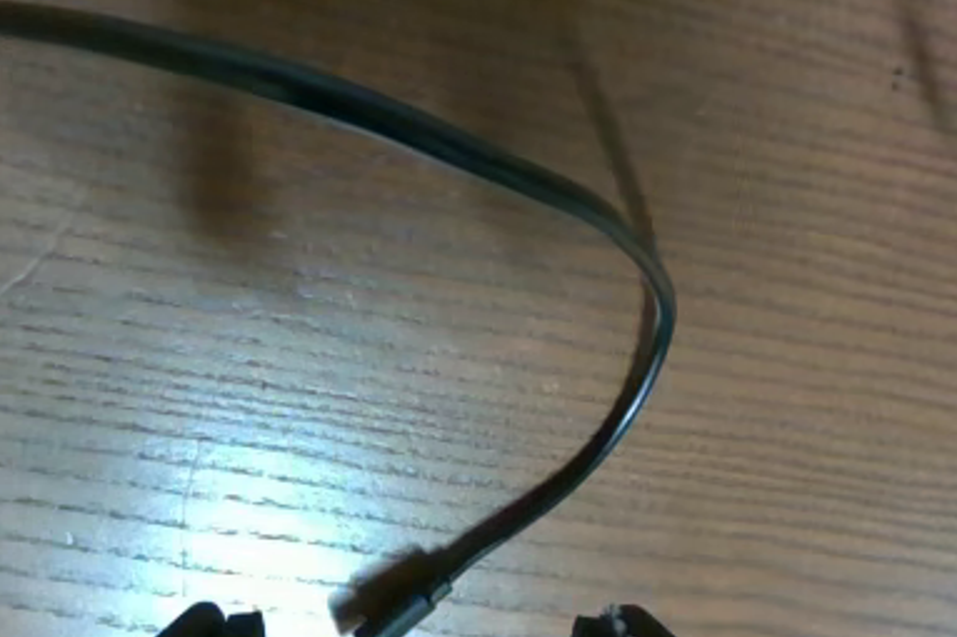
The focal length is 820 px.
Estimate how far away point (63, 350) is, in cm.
14.0
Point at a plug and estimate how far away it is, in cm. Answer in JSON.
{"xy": [393, 598], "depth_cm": 16.6}
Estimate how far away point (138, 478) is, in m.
0.149
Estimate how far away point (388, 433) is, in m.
0.155
